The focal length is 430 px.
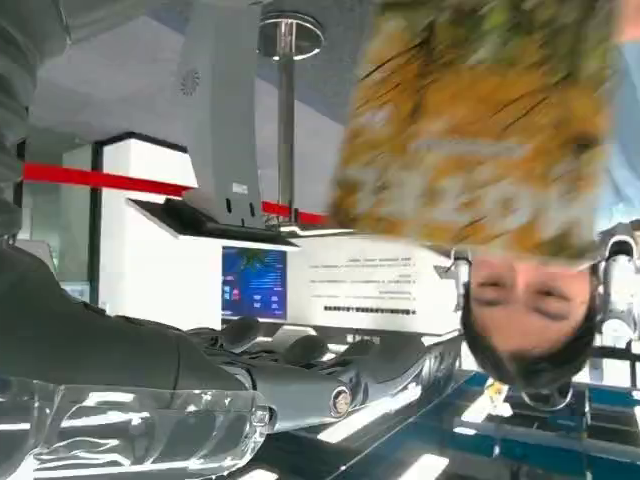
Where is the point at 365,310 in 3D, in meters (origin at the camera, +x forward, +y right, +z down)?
(7.433, 0.774, 1.210)

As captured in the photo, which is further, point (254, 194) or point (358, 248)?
point (358, 248)

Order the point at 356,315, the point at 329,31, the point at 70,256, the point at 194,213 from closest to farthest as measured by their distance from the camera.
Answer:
the point at 194,213
the point at 329,31
the point at 70,256
the point at 356,315

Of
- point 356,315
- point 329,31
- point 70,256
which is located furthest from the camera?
point 356,315

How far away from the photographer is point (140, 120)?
10.046 ft

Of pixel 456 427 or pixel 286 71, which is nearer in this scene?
pixel 286 71

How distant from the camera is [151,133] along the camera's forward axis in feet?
10.86

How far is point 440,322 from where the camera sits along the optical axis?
22.644 ft

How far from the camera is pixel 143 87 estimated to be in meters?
2.55

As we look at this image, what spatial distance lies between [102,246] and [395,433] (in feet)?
9.82

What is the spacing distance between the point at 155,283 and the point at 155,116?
4.147 ft

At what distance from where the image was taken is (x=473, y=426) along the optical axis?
4.16m

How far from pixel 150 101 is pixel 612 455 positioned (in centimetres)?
435.7

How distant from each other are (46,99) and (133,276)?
1.31m

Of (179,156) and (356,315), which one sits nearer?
(179,156)

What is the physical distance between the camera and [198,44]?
4.515 feet

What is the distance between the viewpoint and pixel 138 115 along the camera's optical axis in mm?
2953

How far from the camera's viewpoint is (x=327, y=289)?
7.74 metres

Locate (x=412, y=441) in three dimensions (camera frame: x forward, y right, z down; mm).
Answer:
(3875, 830, 1815)

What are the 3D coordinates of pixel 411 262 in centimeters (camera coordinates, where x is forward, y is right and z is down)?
(717.4, 150.4, 37.3)

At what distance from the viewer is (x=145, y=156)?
3416 millimetres

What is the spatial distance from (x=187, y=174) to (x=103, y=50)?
1.62m

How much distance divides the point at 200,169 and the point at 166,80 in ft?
4.64
